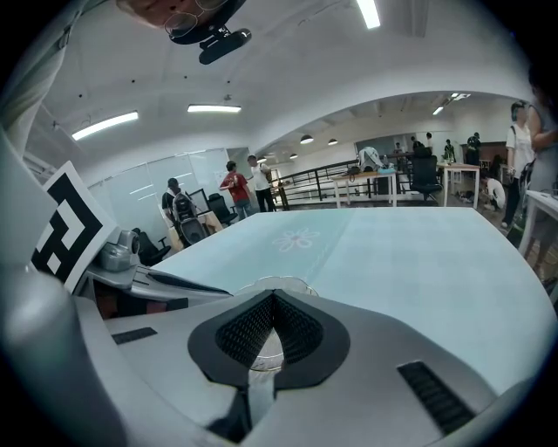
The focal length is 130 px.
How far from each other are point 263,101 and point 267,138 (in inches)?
40.66

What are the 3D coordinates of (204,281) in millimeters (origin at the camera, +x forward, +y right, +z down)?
(328, -204, 165)

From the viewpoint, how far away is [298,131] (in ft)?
9.657

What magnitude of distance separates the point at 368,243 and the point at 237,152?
4331mm

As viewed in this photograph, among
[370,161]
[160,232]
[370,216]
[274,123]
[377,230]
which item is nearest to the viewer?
[377,230]

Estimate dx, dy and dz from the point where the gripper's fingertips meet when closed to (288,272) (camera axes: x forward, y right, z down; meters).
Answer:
(0.180, 0.033, 0.060)

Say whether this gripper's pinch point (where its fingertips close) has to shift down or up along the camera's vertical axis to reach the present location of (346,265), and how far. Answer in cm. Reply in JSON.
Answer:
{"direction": "down", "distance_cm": 3.6}

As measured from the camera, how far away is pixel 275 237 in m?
0.476

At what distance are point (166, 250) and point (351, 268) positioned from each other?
8.752 ft

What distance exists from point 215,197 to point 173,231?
127.0 centimetres

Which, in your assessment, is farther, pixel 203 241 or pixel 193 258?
pixel 203 241

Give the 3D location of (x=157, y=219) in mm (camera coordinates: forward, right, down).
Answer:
(2258, -2552, -70)

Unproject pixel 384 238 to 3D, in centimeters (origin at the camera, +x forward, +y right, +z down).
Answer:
(27.9, 27.4, 4.0)

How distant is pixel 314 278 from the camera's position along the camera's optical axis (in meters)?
0.246

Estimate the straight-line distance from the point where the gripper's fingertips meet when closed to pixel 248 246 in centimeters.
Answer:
37.6

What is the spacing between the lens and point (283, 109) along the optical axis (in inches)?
104.67

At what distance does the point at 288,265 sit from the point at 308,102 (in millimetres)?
3436

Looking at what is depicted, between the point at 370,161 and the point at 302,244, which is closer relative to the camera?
the point at 302,244

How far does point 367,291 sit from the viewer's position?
0.583ft

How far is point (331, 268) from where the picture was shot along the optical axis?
0.844ft

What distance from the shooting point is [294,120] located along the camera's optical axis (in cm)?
267.1

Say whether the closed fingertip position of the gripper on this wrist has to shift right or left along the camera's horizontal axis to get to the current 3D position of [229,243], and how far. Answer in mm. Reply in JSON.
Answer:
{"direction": "left", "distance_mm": 197}

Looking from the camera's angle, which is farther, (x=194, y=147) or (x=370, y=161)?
(x=194, y=147)

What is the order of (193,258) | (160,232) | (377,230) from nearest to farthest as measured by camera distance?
1. (377,230)
2. (193,258)
3. (160,232)

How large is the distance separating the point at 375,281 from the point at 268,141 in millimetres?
3986

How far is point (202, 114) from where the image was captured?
2566 mm

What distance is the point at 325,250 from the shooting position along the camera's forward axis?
0.324 metres
